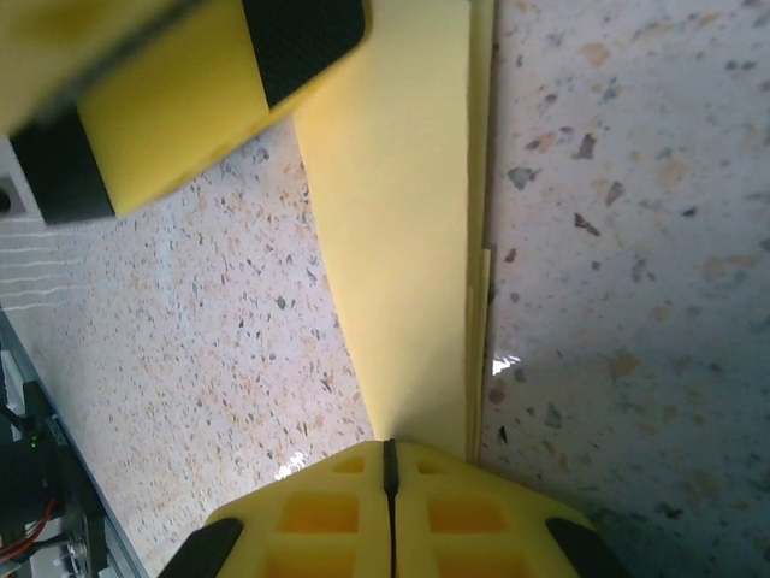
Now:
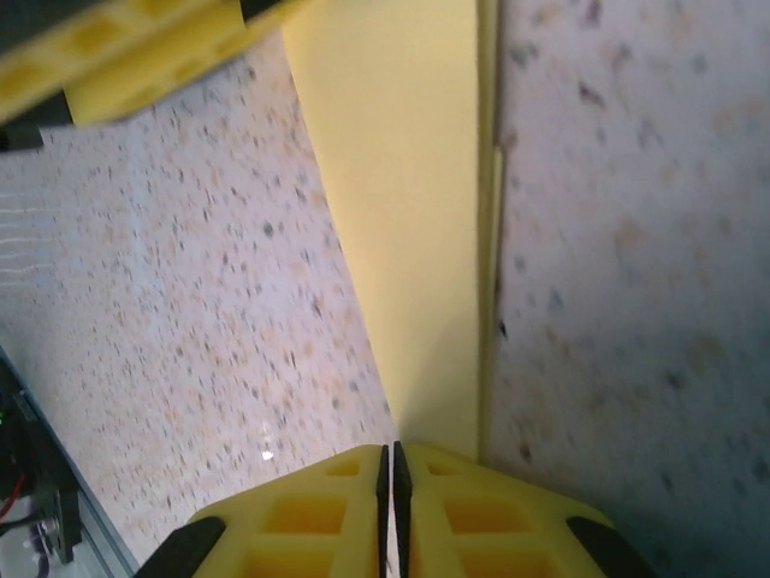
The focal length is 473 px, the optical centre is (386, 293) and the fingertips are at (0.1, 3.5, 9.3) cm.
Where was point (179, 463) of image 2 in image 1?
[198, 507]
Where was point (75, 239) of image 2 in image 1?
[103, 281]
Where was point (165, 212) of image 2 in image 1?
[185, 270]
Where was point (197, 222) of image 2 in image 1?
[215, 284]
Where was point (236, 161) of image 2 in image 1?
[251, 234]
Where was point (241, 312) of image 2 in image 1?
[256, 377]
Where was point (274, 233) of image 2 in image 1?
[287, 306]
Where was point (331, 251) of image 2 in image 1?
[340, 332]
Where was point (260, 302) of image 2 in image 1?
[274, 371]
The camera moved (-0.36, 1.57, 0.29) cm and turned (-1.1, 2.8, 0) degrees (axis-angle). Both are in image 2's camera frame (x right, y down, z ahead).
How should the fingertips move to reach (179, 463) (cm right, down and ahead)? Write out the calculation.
Same point in image 1: (198, 507)
Lens distortion: small
Without the rotation = (198, 507) rotated by (1.1, -2.8, 0) degrees = (172, 500)
Parallax in y = 500 - 463 = 37 px
Pixels from centre = 500 - 293 = 207 px
Depth = (focal length * move down - pixels from centre * move ahead) / parallax = (473 * 1.57 - 207 * 0.29) / 37 = (742.61 - 60.03) / 37 = 682.58 / 37 = 18.4 cm
Right of the camera = (x - centre x) * depth / focal length = (179 - 386) * 18.4 / 473 = -8.1 cm
Down from the camera = (y - centre y) * depth / focal length = (463 - 293) * 18.4 / 473 = 6.6 cm
From the fingertips = (right, down, depth) - fingertips = (-8.1, 6.6, 18.4) - (0.1, 3.5, 9.3) = (-8.2, 3.1, 9.1) cm
Between the fingers? no
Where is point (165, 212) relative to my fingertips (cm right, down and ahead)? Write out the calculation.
Same point in image 1: (185, 270)
Lens distortion: small
Without the rotation = (185, 270) rotated by (1.1, -2.8, 0) degrees = (157, 260)
Parallax in y = 260 - 212 = 48 px
Pixels from centre = 260 - 293 = -33 px
Depth = (focal length * move down - pixels from centre * move ahead) / parallax = (473 * 1.57 - (-33) * 0.29) / 48 = (742.61 - (-9.57)) / 48 = 752.18 / 48 = 15.7 cm
Right of the camera = (x - centre x) * depth / focal length = (165 - 386) * 15.7 / 473 = -7.3 cm
Down from the camera = (y - centre y) * depth / focal length = (212 - 293) * 15.7 / 473 = -2.7 cm
From the fingertips = (right, down, depth) - fingertips = (-7.3, -2.7, 15.7) - (0.1, 3.5, 9.3) = (-7.4, -6.2, 6.4) cm
Between the fingers? no
